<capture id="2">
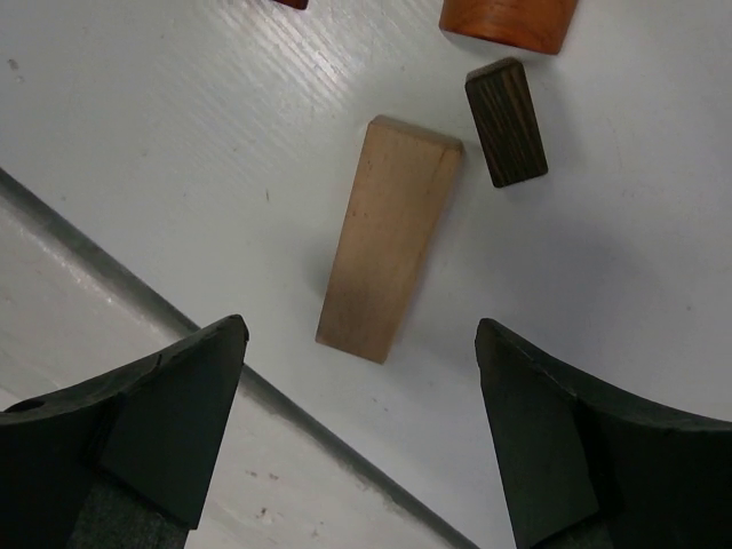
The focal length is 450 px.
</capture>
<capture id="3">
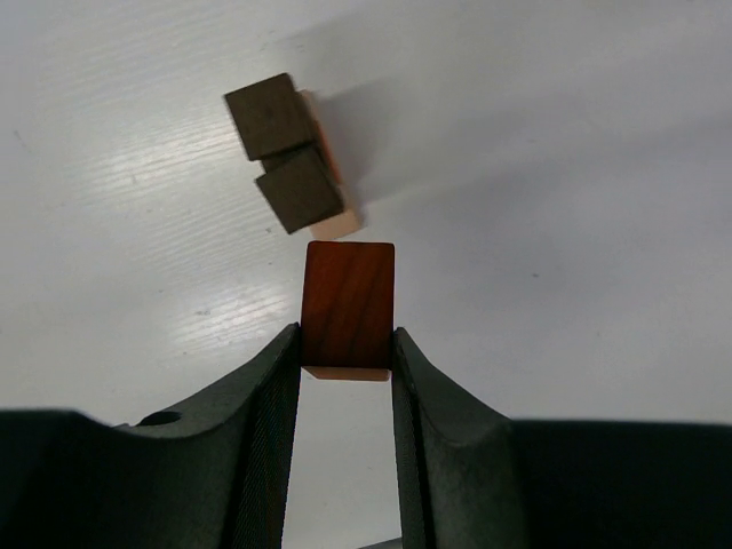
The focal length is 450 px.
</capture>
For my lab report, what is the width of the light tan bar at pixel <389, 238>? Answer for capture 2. Approximately 0.030 m
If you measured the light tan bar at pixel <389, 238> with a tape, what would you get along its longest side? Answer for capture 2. Approximately 0.089 m
